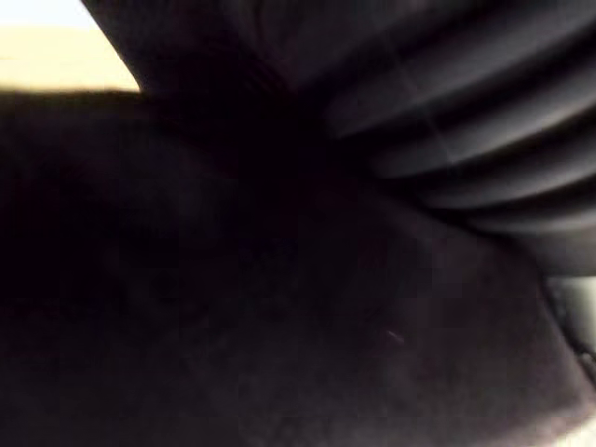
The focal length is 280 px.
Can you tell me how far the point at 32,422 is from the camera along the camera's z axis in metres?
0.071

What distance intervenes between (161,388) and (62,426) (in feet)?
0.082

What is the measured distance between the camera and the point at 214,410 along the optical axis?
0.095 meters

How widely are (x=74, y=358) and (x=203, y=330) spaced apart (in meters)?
0.036

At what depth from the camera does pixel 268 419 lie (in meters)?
0.105

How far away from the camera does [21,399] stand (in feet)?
0.225

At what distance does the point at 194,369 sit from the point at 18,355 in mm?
46

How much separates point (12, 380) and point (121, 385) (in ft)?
0.081

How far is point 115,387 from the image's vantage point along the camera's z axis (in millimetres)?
79

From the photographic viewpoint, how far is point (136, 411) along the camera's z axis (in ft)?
0.263

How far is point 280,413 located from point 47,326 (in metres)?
0.081

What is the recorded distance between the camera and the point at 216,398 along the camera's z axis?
0.316 feet

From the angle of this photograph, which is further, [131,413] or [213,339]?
[213,339]

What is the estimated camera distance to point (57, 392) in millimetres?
72

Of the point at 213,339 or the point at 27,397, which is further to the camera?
the point at 213,339

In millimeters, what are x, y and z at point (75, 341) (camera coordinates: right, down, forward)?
(-65, 31, 80)

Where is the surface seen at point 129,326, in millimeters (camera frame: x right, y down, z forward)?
(-55, 30, 90)

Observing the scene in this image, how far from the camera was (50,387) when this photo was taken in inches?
2.85

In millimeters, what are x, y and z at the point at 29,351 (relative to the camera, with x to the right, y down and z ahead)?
(-73, 32, 75)
